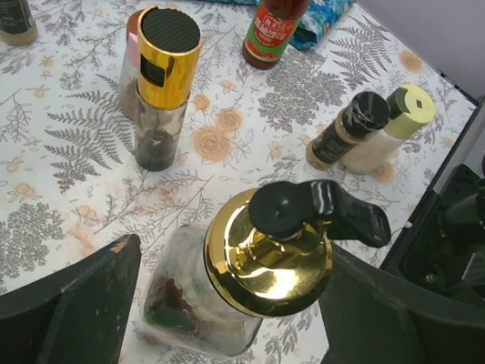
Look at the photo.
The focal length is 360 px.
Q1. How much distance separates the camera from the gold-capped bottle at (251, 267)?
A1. 8.4 centimetres

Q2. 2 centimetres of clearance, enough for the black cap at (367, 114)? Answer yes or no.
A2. No

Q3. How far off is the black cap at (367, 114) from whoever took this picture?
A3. 33.4 centimetres

